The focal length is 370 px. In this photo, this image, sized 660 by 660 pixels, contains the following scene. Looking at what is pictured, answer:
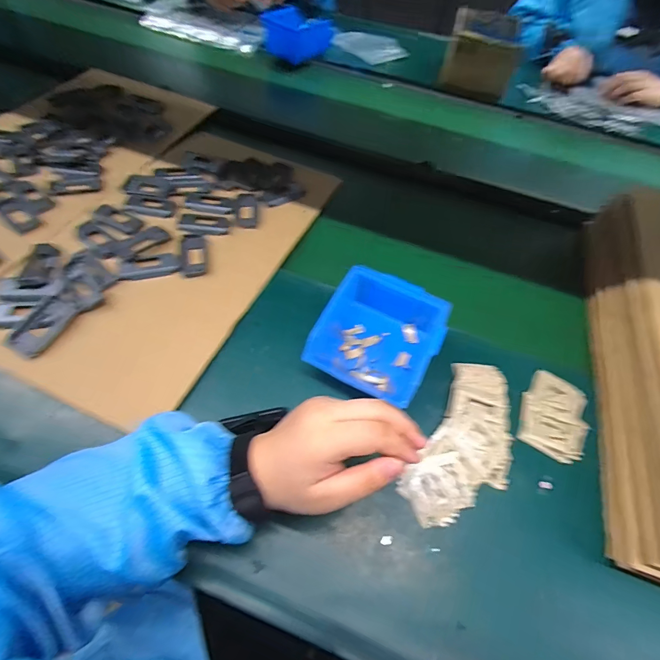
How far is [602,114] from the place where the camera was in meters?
0.81

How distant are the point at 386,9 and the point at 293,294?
2.21m

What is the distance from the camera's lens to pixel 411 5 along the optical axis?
1944 mm

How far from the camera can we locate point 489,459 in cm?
38.3

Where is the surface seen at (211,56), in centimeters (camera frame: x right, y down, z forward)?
(-28.3, -65.1, 87.4)

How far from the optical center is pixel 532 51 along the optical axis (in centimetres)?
96.2

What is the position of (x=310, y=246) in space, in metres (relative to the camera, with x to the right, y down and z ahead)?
(-0.028, -0.117, 0.511)

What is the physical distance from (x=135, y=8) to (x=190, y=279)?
87.5 cm

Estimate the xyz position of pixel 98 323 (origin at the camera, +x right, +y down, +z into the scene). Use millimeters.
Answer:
(-279, -8, 443)

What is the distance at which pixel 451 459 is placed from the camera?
381 millimetres

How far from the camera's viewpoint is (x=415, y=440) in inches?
11.04

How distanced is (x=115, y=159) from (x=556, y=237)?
30.34 inches

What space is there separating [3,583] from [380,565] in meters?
0.28

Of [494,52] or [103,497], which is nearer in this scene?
[103,497]

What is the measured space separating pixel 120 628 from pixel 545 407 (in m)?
0.51

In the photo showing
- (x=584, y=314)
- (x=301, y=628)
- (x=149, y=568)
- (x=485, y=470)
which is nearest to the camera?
(x=149, y=568)

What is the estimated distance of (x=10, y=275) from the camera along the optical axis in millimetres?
470

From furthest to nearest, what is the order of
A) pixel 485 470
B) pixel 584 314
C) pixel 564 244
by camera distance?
1. pixel 564 244
2. pixel 584 314
3. pixel 485 470

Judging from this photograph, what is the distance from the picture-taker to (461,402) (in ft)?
1.34

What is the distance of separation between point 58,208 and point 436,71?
0.84m

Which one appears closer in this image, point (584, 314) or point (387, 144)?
point (584, 314)

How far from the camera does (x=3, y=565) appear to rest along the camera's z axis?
9.58 inches

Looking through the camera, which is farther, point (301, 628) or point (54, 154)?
point (54, 154)
